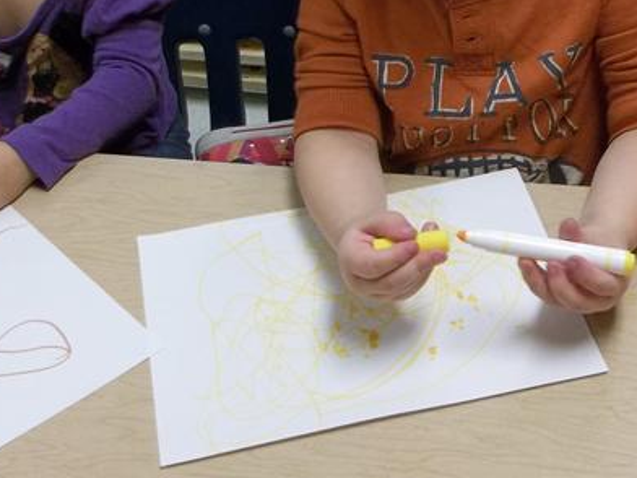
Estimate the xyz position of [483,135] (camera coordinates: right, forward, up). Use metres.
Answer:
(0.14, 1.02, 0.09)

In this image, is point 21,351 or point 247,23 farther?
point 247,23

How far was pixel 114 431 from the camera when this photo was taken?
2.52 feet

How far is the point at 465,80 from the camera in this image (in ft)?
3.22

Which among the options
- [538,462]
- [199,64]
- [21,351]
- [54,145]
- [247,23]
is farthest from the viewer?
[199,64]

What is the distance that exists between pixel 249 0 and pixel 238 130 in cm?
14

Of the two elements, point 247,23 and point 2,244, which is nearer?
point 2,244

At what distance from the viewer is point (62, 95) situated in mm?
1194

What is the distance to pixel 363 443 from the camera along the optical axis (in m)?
0.73

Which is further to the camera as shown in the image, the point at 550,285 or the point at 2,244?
the point at 2,244

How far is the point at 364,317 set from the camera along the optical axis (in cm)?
82

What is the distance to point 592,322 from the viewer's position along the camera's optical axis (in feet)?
2.55

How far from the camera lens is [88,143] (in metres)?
1.01

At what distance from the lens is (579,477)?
2.27 ft

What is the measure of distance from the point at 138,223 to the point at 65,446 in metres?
0.21

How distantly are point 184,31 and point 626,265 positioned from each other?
694mm

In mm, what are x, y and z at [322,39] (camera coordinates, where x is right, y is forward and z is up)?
(3, 992, 169)

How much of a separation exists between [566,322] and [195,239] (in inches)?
11.3

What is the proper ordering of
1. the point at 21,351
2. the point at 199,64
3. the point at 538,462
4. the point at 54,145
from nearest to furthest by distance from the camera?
1. the point at 538,462
2. the point at 21,351
3. the point at 54,145
4. the point at 199,64

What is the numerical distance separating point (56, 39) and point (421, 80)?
39 centimetres

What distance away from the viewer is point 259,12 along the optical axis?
1.25 meters

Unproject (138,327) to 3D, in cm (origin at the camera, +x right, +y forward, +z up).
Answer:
(-12, 83, -6)

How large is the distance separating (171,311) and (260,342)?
0.24ft
